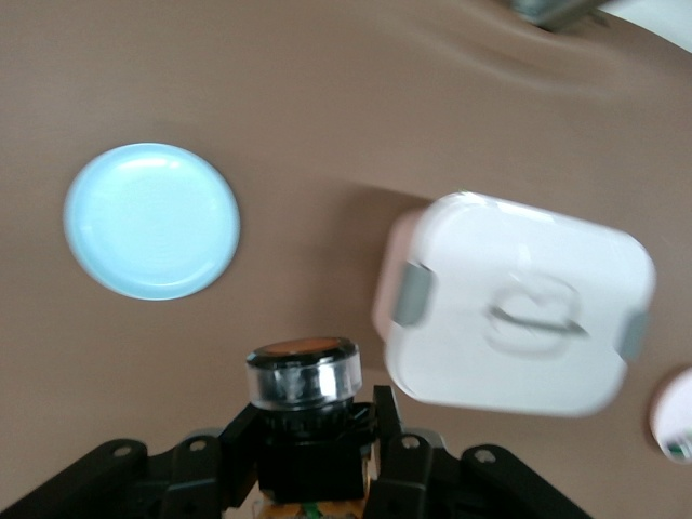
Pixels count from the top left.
In this picture, how far from the camera is the orange switch @ x=304, y=402 (millimeters)? Just the number.
119

distance from the blue plate @ x=151, y=221 to the spot at x=536, y=265 (millimeters)? Just the number.
456

Find the depth of the blue plate @ x=151, y=221. Measure in millimeters. Just the number.
503

What is the depth value of the spot at x=493, y=369 (millimeters)? Just the number.
487

